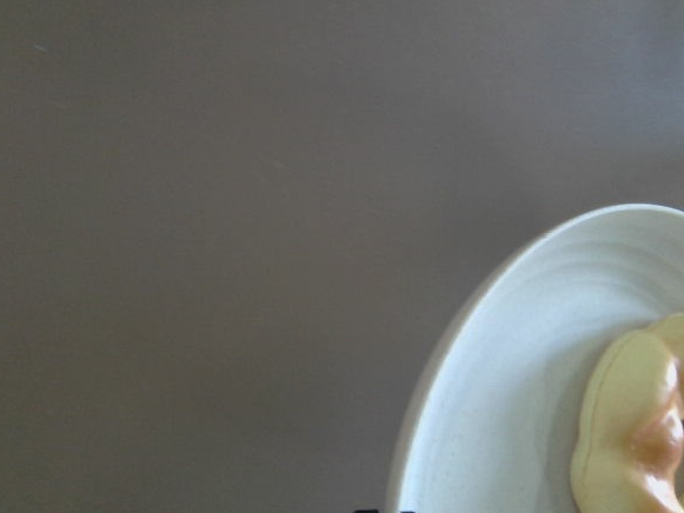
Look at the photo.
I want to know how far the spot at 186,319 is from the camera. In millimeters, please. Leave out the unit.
237

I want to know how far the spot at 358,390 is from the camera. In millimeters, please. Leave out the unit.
262

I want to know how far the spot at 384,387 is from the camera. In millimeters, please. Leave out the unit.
266

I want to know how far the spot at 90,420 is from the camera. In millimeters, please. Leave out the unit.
227

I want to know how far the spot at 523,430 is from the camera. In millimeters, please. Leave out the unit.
193

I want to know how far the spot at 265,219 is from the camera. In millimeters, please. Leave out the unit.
245

